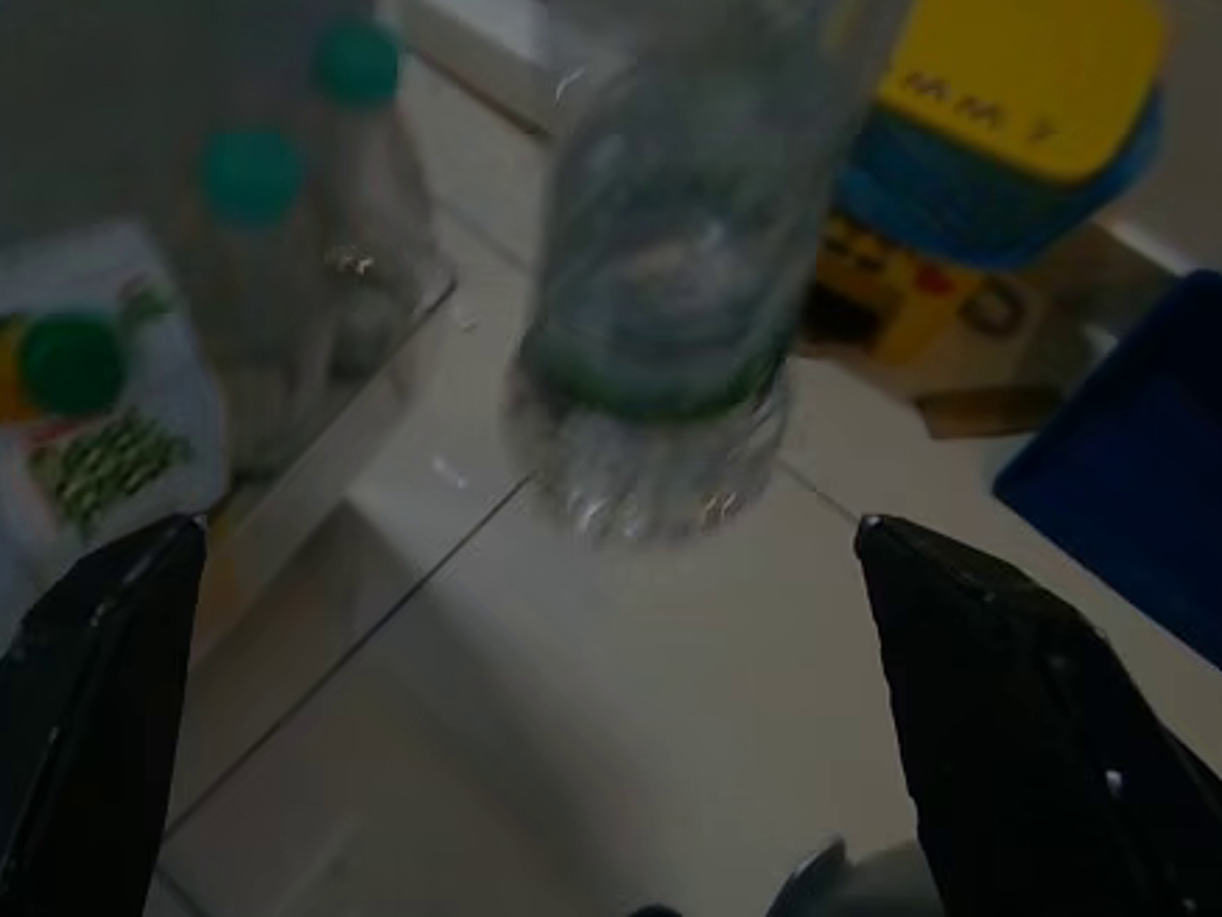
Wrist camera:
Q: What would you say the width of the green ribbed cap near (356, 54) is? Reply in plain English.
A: I'd put it at 0.027 meters.
